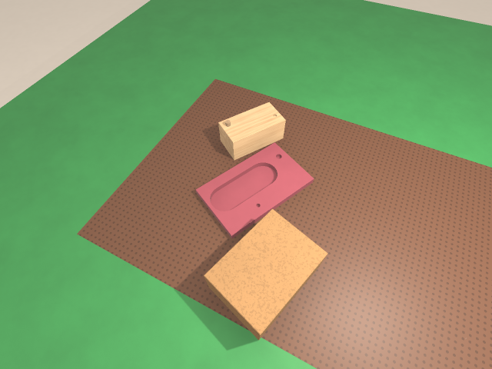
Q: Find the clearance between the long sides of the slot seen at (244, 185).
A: ~5.0 centimeters.
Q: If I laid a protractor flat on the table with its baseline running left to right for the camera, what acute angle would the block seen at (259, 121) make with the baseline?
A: ~30 deg.
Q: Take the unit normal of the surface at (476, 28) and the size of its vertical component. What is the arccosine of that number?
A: ~0 deg.
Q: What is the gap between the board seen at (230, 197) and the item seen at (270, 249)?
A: ~2.0 centimeters.
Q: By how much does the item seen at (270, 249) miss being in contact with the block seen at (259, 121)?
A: ~14.9 centimeters.
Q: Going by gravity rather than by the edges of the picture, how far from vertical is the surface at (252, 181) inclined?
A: ~90 deg.
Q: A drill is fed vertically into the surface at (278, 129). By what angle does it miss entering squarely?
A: ~90 deg.
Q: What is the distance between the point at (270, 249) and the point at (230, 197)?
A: ~14.2 centimeters.
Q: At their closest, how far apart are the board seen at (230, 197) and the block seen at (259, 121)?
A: ~0.9 centimeters.
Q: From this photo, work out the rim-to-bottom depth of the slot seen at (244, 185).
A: ~1.0 centimeters.
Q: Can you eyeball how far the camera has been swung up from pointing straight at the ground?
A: ~34 deg.
